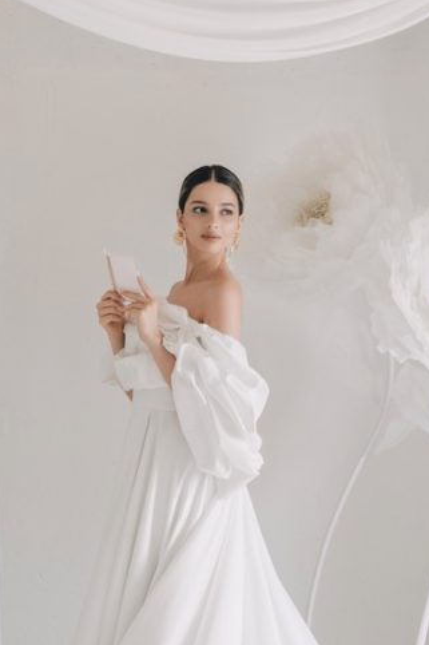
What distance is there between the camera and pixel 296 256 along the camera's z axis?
459 cm

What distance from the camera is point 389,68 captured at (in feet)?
17.6

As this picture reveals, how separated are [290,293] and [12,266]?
4.41ft

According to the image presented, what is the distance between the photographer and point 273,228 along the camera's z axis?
184 inches

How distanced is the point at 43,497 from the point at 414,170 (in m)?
1.85

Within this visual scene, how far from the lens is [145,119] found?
18.2 ft

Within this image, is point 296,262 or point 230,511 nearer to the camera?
point 230,511

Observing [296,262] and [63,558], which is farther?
[63,558]

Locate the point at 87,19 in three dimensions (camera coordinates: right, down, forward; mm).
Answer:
(-268, -639, 3134)

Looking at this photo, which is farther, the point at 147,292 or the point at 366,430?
the point at 366,430

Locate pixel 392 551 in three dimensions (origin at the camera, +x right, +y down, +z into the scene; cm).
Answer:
(65, 83, 534)

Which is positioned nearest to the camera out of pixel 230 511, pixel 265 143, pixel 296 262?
pixel 230 511

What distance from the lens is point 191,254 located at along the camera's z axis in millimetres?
4047

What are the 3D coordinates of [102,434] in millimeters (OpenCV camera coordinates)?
(-423, 421, 5567)

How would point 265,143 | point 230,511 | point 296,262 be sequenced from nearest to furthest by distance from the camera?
point 230,511 → point 296,262 → point 265,143

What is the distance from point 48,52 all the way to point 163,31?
2462mm

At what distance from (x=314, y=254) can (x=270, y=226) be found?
203 mm

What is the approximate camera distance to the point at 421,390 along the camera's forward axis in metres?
4.66

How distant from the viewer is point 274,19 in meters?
3.40

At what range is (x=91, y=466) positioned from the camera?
18.3ft

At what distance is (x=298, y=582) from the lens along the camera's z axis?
541cm

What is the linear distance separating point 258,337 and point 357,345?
1.43 feet

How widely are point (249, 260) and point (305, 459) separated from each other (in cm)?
99
